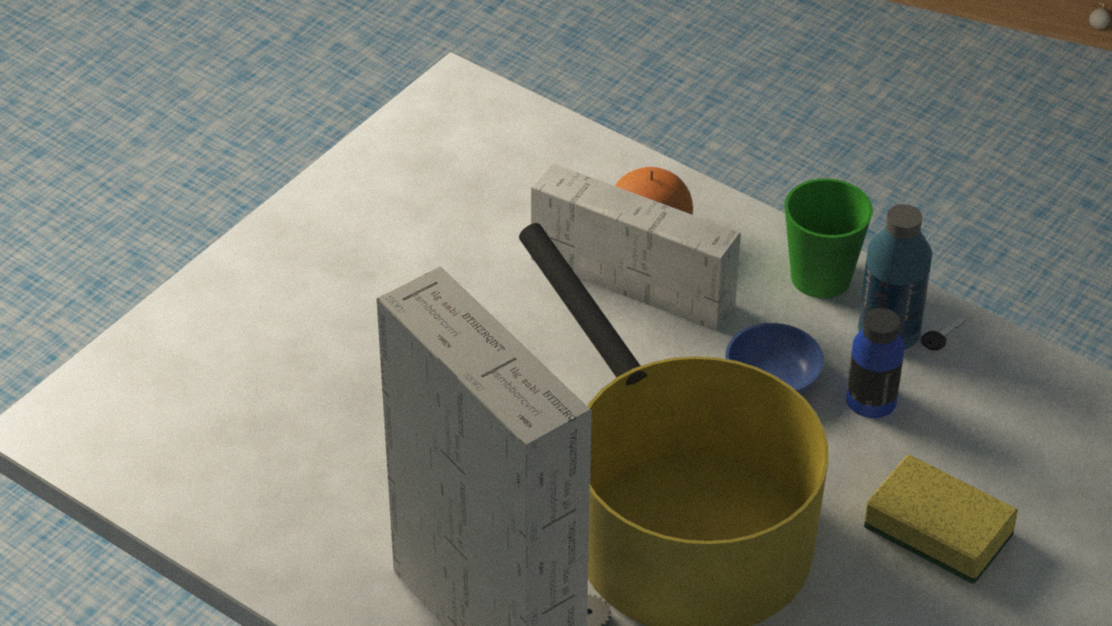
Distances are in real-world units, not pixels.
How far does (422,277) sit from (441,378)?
88 mm

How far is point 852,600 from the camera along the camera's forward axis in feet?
6.662

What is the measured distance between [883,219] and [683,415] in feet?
4.513

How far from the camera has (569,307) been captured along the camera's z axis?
2096mm

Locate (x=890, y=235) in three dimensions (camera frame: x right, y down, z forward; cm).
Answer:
(28.6, -6.6, 216.0)

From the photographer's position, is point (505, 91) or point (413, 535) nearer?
point (413, 535)

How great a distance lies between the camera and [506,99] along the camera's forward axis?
8.120ft

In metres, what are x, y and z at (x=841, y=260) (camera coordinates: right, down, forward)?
(0.252, -0.047, 2.238)

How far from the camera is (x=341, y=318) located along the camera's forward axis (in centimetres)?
225.7

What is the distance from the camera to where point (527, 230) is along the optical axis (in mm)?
2129

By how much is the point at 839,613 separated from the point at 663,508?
17.5 centimetres

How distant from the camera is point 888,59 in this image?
144.38 inches

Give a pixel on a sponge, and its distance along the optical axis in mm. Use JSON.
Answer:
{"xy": [940, 519], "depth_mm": 2050}

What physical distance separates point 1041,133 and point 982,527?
1604 mm

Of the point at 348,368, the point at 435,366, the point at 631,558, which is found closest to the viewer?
the point at 435,366

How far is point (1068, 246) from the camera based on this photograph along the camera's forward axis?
338.6 cm

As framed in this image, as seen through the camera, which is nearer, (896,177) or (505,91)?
(505,91)

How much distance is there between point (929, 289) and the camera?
7.503 feet

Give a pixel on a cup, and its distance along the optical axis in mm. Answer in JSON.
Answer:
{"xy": [825, 234], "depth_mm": 2298}
